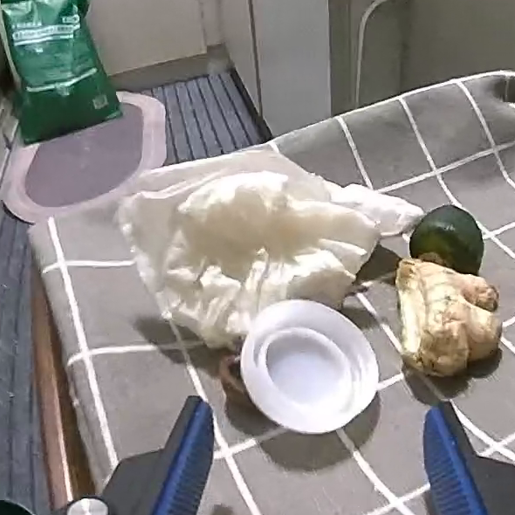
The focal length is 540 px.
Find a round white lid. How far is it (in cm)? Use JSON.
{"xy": [310, 366], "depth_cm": 15.6}
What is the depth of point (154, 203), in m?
0.158
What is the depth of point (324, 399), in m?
0.151
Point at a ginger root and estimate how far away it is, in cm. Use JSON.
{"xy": [441, 318], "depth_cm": 15.4}
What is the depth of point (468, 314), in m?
0.159
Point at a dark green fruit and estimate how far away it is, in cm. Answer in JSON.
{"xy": [445, 235], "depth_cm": 18.0}
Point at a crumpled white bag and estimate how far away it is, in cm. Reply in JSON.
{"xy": [257, 230], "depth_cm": 16.6}
